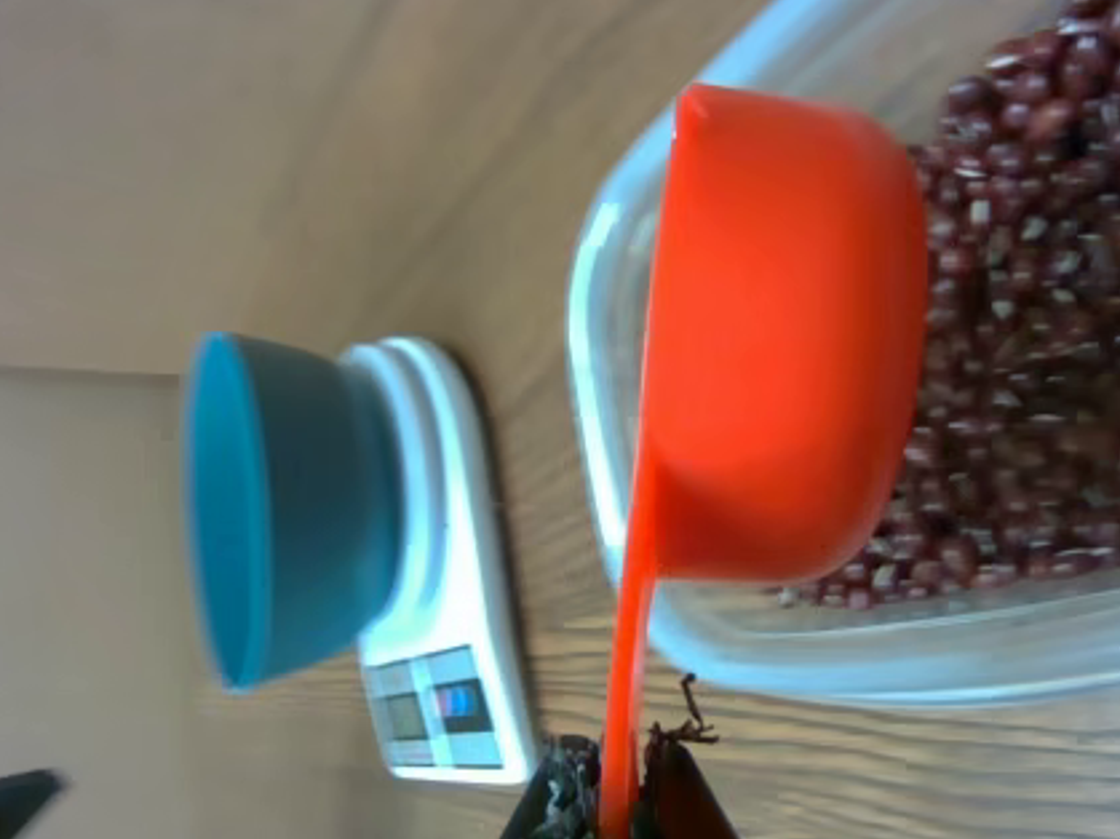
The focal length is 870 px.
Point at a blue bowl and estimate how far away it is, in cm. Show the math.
Pixel: (290, 442)
Endpoints: (292, 348), (292, 669)
Span in the image = 669 - 348 = 321 px
Actual span ≈ 13.8 cm
Distance from the camera = focal length × actual span / span in the image = 870 × 13.8 / 321 = 37.4 cm
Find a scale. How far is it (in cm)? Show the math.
Pixel: (439, 653)
Endpoints: (385, 340), (462, 782)
Span in the image = √((462 - 385)² + (782 - 340)²) = 449 px
Actual span ≈ 21.1 cm
Distance from the camera = focal length × actual span / span in the image = 870 × 21.1 / 449 = 40.9 cm
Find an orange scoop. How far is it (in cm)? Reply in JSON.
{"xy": [789, 284], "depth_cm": 9.0}
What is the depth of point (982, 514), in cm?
16.8
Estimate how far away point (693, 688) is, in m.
0.292
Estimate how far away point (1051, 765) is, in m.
0.192
